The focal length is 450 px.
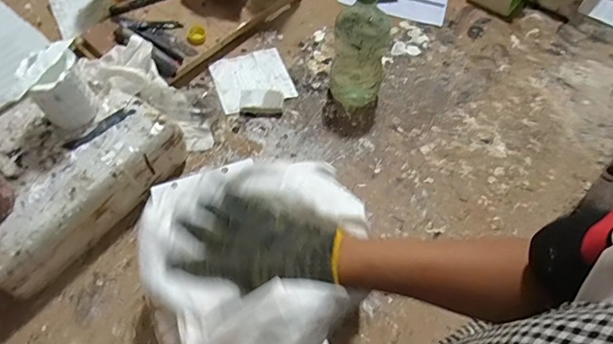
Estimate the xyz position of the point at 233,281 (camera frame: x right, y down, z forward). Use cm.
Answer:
(-7.3, 11.1, 45.1)

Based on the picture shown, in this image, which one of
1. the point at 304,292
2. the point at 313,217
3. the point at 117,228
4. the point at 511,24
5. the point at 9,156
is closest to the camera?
the point at 304,292

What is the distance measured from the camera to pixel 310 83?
2.560ft

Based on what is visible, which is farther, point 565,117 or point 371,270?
point 565,117

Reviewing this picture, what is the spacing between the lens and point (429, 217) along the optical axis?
0.649 m

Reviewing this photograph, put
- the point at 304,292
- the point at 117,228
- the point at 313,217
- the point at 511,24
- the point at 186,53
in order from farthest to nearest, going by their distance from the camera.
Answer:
1. the point at 511,24
2. the point at 186,53
3. the point at 117,228
4. the point at 313,217
5. the point at 304,292

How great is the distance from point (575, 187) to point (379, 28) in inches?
14.92

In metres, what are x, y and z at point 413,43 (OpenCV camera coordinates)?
(0.201, -0.242, 0.847)

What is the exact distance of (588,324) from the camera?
0.257m

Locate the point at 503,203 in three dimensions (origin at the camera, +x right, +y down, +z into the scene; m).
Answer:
(0.288, 0.046, 0.660)

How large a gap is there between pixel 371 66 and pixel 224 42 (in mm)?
276

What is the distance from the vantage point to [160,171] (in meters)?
0.628

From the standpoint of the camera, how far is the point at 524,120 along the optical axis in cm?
74.4

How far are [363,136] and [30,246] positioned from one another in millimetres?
482

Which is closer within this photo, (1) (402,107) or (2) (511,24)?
(1) (402,107)

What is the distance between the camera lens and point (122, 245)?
0.605 metres

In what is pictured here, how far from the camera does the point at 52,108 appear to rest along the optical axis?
21.02 inches

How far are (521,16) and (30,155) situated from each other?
89.6 cm

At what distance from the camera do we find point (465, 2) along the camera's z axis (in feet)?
3.003

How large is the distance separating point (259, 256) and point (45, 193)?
28.9 cm

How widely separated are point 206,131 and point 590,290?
1.800 feet

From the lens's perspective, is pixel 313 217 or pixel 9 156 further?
pixel 9 156

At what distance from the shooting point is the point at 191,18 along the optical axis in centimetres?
79.3
